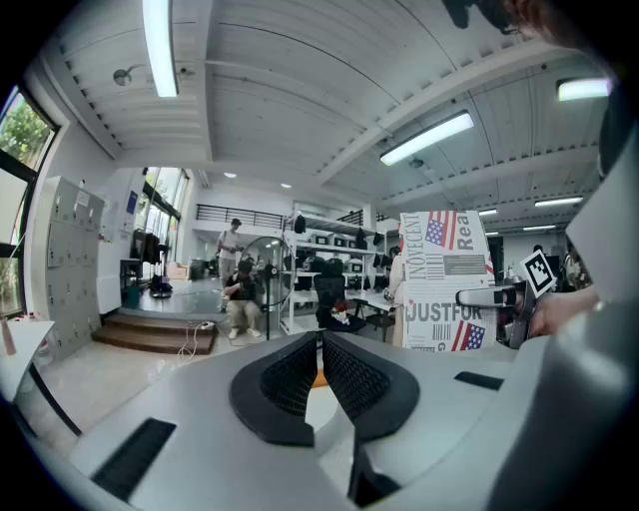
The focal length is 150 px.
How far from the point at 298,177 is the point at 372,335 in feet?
10.457

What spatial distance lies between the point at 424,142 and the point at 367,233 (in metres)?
1.876

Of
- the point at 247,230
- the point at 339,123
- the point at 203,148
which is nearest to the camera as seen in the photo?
the point at 339,123

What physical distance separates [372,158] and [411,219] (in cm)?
256.2

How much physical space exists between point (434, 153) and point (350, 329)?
2.854 metres

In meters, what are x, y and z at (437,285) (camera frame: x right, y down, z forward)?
(0.207, 0.050, 0.217)

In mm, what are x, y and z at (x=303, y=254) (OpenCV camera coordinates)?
(-280, -53, 2911)

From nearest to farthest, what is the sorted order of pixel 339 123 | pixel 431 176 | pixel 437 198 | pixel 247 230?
pixel 339 123 → pixel 431 176 → pixel 437 198 → pixel 247 230

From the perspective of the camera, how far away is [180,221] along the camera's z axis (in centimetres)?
517.3

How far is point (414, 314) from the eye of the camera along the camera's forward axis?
0.749 feet

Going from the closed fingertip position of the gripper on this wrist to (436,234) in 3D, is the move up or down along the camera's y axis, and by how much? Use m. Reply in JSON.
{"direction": "up", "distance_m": 0.095}

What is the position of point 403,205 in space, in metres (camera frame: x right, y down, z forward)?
(2.356, -1.413, 3.685)

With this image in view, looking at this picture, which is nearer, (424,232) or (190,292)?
(424,232)

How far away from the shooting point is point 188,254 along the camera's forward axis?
19.086ft

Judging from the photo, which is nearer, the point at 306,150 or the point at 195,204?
the point at 306,150

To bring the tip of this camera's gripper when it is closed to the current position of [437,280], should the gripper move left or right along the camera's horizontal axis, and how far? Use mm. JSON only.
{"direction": "right", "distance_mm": 199}

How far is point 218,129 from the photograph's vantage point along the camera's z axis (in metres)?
1.485

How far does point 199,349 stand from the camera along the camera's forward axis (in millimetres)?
1355

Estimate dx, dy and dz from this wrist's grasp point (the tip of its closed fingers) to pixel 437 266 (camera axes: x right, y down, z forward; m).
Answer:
(0.201, -0.036, 0.112)

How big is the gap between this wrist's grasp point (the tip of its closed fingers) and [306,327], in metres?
2.331

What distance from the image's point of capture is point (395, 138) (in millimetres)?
1621

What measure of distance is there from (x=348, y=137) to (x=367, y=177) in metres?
1.141

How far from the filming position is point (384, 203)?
12.144 ft

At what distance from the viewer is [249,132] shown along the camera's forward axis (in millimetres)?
1648

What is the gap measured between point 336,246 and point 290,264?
95.8 centimetres

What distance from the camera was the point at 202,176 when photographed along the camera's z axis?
18.903 ft
